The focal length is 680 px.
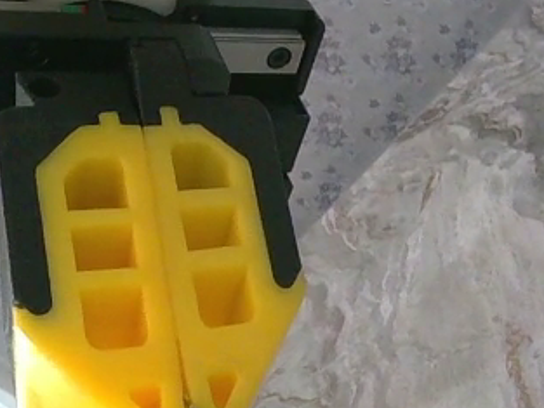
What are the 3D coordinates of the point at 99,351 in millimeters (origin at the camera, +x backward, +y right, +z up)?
(-107, -28, -24)

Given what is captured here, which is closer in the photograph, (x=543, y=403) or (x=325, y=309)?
(x=543, y=403)

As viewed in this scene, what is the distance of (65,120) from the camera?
0.123 m

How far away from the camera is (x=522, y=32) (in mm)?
699

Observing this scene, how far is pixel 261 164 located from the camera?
0.427ft

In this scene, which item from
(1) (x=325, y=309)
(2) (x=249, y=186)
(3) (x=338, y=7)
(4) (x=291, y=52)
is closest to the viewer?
(2) (x=249, y=186)

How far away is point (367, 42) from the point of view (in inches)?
30.31

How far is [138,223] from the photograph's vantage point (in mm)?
117

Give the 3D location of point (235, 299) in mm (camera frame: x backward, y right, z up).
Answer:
(-122, -7, -17)

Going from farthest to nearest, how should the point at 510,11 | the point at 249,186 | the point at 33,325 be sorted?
the point at 510,11 > the point at 249,186 > the point at 33,325

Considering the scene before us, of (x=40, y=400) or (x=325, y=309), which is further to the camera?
(x=325, y=309)

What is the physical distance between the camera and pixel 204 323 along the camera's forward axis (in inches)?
4.50

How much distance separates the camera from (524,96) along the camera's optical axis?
63.4 cm

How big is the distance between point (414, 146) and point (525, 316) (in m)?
0.275

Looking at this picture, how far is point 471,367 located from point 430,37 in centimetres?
43.3

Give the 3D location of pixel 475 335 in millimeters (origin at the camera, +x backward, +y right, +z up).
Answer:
(-498, 147, -96)

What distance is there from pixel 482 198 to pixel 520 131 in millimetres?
73

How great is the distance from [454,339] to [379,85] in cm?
36.8

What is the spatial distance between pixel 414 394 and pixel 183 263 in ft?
1.402

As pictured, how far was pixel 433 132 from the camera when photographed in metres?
0.705

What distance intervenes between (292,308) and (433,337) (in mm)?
431

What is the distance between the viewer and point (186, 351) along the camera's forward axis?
0.365ft

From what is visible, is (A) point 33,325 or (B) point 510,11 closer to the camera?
(A) point 33,325
